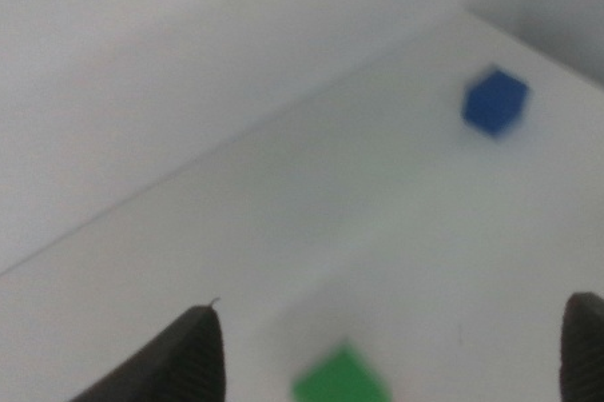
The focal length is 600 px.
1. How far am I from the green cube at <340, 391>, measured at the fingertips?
roughly 11.9 in
